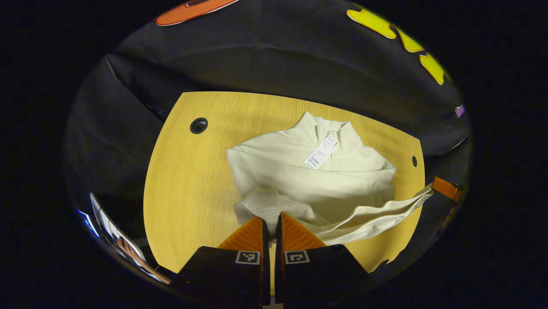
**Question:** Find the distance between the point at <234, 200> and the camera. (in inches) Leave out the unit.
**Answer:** 11.2

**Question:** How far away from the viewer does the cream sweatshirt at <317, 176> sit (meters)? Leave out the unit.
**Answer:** 0.302

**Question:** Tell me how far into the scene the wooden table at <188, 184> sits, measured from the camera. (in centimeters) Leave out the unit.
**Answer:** 28.4

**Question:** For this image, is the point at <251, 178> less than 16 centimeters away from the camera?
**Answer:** no

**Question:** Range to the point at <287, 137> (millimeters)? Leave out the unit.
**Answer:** 319

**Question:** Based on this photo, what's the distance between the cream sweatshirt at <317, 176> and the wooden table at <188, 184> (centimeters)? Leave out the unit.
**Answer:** 30.9

